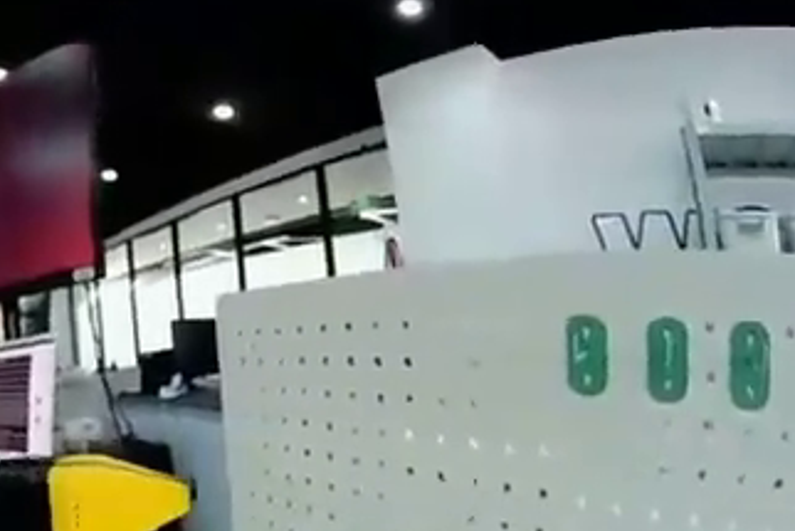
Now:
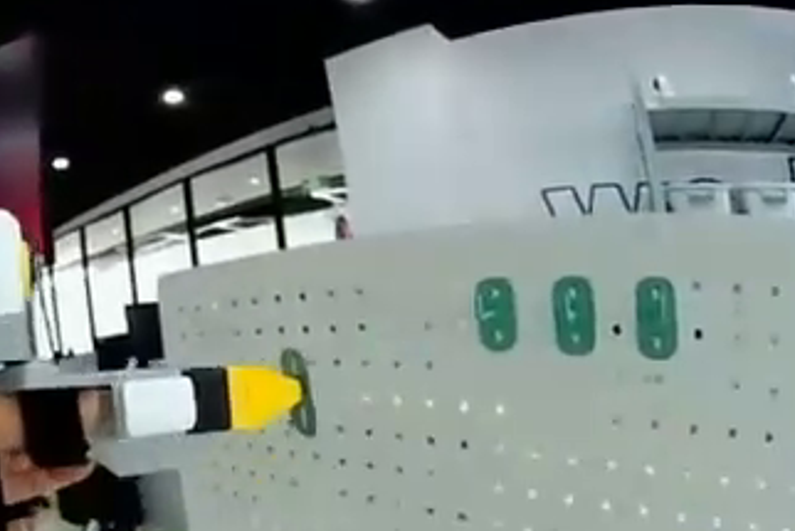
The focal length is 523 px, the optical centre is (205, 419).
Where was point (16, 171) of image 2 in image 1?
[65, 181]
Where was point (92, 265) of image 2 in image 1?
[138, 279]
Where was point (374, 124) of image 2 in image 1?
[425, 145]
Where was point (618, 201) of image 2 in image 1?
[667, 230]
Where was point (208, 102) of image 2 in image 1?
[259, 118]
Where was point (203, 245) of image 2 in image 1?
[251, 263]
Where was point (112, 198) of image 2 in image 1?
[160, 212]
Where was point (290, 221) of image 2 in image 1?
[338, 241]
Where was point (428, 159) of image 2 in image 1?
[478, 181]
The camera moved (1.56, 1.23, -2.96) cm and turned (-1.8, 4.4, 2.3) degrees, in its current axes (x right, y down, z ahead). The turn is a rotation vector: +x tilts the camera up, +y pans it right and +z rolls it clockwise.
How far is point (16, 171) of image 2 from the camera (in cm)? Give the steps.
In image 1: (65, 181)
Lens distortion: too large to triangulate
Depth by eye ≈ 60.2 cm
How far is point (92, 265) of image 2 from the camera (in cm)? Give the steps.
In image 1: (138, 279)
Lens distortion: too large to triangulate
Depth by eye ≈ 577.1 cm
